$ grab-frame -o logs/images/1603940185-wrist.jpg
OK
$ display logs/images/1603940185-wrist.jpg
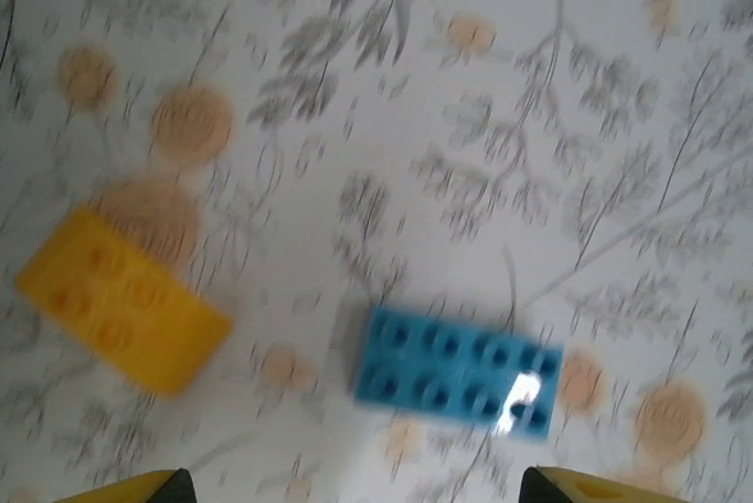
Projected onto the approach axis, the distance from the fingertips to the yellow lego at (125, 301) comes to 2.5 in.
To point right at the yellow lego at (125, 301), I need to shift 2.7 in left and 0.4 in up.
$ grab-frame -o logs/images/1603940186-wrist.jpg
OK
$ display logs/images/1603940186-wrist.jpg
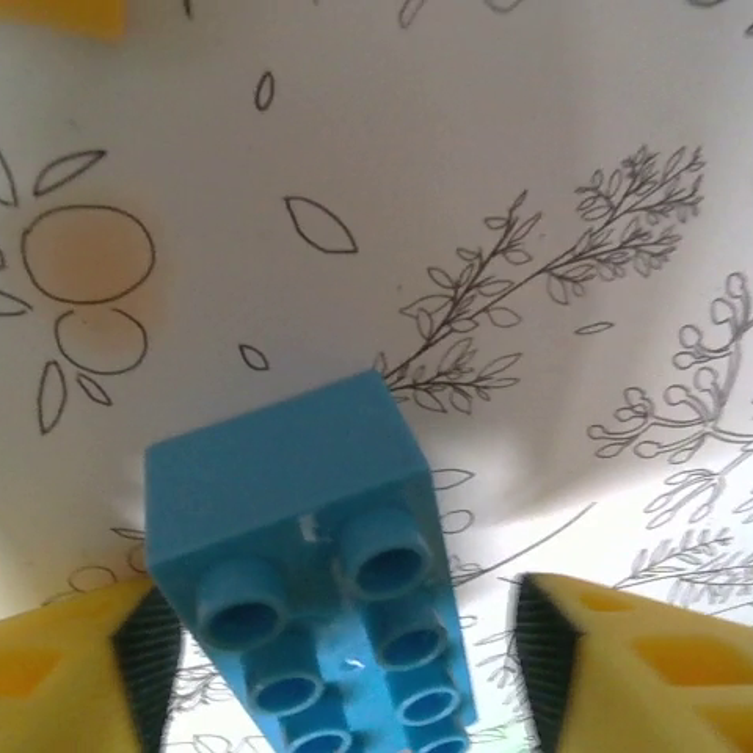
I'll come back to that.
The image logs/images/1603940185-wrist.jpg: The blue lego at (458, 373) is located 2.8 in from the end effector's fingertips.
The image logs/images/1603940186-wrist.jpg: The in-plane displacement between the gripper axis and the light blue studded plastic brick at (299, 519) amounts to 0.2 in left and 1.2 in up.
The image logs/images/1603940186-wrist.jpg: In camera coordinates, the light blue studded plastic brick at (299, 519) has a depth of 2.5 in.
